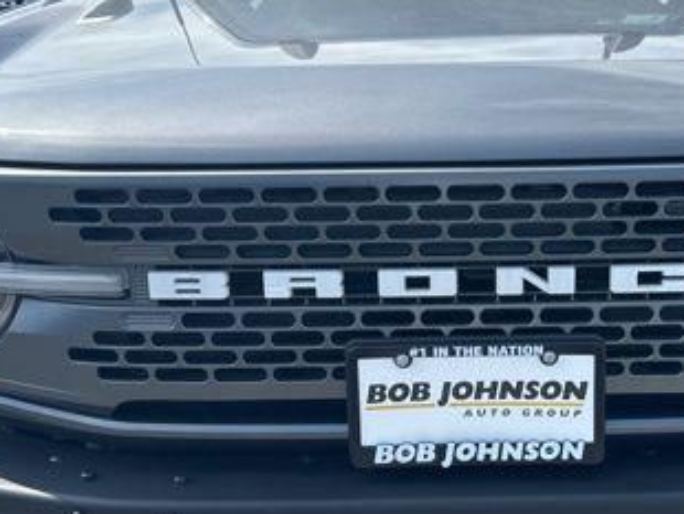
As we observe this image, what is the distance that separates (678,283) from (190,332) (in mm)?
755

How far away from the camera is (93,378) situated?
6.26ft

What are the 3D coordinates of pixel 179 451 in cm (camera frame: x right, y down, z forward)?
(-26, 31, 194)

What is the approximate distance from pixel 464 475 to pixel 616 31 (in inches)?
32.7

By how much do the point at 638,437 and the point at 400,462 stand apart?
380 mm

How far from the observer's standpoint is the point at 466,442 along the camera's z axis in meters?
1.83

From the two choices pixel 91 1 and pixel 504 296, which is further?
pixel 91 1

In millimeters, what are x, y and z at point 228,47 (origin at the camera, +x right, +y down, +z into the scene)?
(-201, -373, 2095)

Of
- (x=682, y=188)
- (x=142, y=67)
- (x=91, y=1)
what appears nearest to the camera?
(x=682, y=188)

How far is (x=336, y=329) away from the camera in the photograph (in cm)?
182

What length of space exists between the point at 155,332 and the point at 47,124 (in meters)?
0.37

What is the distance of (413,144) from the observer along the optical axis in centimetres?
172

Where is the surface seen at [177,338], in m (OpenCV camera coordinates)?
(-0.25, 0.13, 1.86)

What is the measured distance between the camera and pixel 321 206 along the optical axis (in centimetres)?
173

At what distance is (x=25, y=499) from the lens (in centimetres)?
191

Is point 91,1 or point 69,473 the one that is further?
point 91,1

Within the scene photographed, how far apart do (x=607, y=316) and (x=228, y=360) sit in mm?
595

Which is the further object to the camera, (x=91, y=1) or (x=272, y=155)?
(x=91, y=1)

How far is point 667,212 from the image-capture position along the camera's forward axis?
1701 mm

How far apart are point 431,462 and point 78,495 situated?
0.55 m

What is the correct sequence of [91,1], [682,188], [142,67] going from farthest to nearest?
[91,1] → [142,67] → [682,188]

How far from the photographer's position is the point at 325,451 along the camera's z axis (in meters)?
1.92

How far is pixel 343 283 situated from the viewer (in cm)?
179
